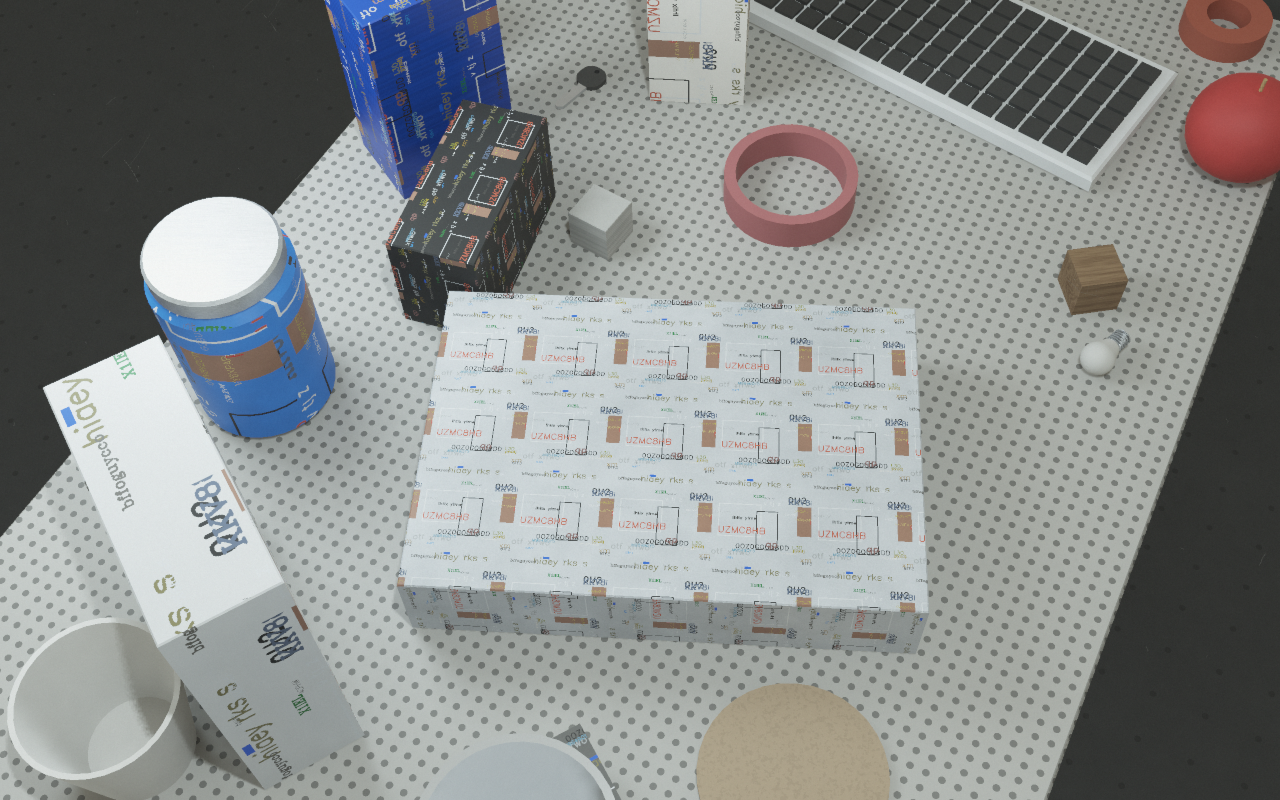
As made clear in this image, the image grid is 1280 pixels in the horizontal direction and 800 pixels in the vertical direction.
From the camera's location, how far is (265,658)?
2.222 ft

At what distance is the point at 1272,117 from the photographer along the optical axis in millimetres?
946

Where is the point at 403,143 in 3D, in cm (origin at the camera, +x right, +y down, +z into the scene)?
(-16.0, -17.3, 97.1)

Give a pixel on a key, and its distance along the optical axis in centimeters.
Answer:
[584, 84], 106.5 centimeters

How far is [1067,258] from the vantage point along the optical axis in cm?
93.5

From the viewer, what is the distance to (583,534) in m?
0.80

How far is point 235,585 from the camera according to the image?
0.64 meters

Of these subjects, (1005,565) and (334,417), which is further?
(334,417)

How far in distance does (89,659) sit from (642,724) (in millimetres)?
301

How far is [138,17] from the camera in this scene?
2187mm

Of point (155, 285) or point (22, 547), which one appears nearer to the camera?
point (155, 285)

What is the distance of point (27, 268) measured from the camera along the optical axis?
1922 millimetres

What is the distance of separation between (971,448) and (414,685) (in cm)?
36.5

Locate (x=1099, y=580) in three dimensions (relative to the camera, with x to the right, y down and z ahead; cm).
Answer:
(26.8, 10.5, 83.7)

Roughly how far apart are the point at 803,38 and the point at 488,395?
0.41 m

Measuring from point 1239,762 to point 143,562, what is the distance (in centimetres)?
125.2

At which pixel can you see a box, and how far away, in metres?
(473,210), 0.902 metres

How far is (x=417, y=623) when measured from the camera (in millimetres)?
826

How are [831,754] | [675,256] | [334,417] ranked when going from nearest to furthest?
[831,754] → [334,417] → [675,256]
